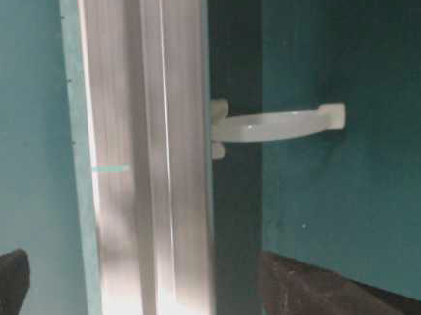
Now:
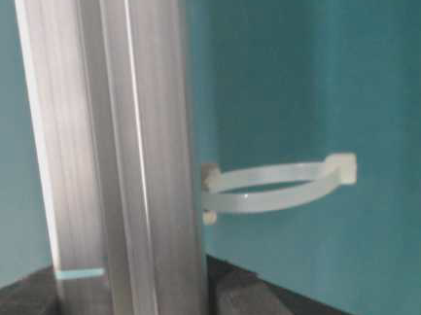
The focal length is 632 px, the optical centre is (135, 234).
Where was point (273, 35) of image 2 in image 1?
out of view
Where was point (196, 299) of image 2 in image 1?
moved
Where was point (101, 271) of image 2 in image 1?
moved
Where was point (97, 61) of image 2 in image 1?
out of view
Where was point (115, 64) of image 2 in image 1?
out of view
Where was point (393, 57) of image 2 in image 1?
out of view
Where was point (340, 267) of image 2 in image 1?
out of view
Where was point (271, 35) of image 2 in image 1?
out of view
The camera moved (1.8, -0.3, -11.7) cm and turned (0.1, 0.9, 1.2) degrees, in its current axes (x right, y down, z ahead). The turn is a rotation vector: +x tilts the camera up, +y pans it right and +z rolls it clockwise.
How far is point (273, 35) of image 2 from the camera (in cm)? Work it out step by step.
In image 1: out of view, so can't triangulate
Estimated depth ≈ 30.4 cm
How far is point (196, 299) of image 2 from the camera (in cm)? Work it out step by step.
In image 1: it moved, so can't triangulate
Estimated depth ≈ 13.1 cm
